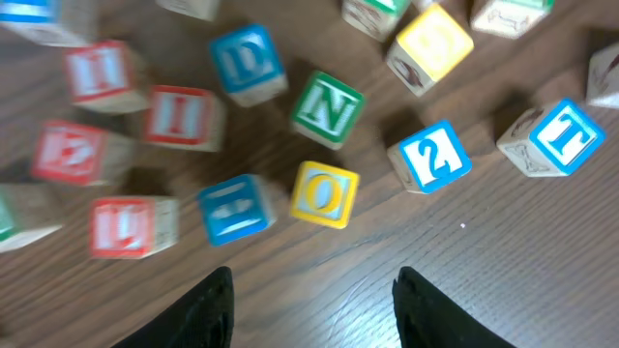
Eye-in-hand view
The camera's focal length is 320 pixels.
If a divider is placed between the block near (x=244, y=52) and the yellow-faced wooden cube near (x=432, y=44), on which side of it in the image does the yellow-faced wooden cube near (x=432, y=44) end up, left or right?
right
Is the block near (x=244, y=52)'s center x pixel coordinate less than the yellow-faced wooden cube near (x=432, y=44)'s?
yes
